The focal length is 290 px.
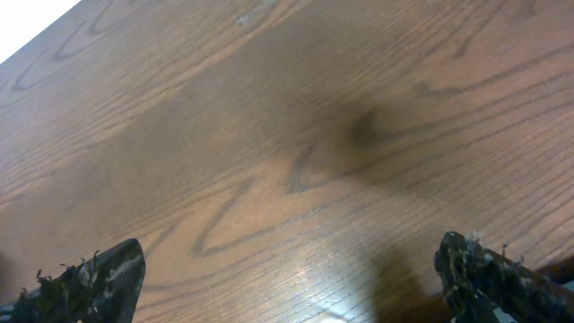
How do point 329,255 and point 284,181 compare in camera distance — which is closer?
point 329,255

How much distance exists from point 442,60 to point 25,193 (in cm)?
64.3

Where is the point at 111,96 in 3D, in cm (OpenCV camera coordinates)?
(-28.1, -10.4, 47.1)

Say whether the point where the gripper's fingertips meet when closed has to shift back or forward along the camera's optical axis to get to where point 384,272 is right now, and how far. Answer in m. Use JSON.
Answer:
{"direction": "forward", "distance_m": 0.180}

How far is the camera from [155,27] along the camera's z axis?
0.481 m

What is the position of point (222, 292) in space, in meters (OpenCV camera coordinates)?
(-0.068, 0.147, 0.322)

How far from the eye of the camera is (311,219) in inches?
12.22

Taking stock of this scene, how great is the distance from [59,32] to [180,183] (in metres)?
0.466

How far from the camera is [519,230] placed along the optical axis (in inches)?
9.76

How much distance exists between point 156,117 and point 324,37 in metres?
0.262

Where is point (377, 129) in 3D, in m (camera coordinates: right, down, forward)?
(0.100, -0.033, 0.312)

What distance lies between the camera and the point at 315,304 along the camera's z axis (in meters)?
0.287

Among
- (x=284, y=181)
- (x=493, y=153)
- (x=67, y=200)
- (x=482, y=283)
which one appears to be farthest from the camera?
(x=67, y=200)

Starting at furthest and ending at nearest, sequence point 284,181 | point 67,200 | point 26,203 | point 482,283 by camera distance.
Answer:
point 26,203 → point 67,200 → point 284,181 → point 482,283

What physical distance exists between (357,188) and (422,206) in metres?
0.064

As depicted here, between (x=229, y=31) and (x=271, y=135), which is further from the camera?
(x=229, y=31)

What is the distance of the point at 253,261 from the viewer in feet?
1.049

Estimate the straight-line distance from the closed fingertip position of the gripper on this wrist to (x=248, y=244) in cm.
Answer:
24.3

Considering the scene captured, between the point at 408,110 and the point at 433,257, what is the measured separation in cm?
14.8

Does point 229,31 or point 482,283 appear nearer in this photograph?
point 482,283

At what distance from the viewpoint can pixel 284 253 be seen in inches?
12.23

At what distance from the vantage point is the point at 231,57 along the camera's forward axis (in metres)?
0.407

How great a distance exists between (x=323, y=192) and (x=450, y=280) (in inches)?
8.88

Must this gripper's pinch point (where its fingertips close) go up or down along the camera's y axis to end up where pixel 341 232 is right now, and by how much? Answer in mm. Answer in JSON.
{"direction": "down", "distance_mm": 39}

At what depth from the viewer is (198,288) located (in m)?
0.333

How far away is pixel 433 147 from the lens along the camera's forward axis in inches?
11.35

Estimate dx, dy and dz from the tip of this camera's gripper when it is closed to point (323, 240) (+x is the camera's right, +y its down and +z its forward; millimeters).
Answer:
(41, 47, 206)
